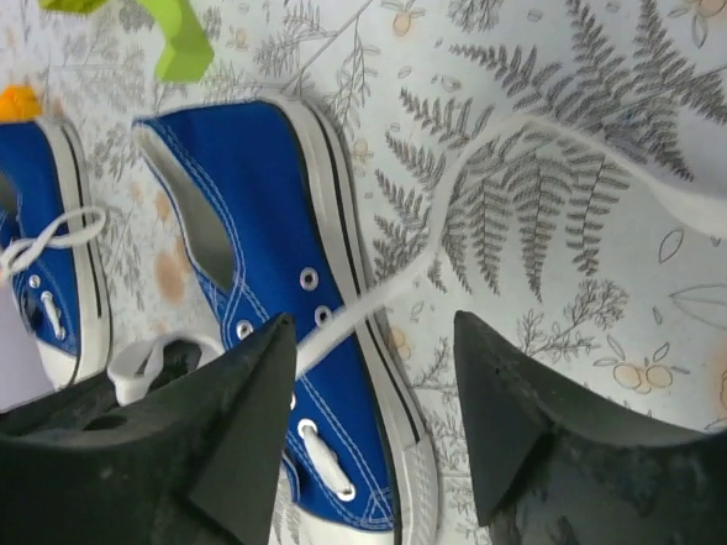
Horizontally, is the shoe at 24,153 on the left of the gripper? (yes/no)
yes
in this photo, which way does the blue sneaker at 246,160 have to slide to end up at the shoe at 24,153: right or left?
left
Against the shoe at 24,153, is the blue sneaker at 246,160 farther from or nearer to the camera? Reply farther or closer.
closer
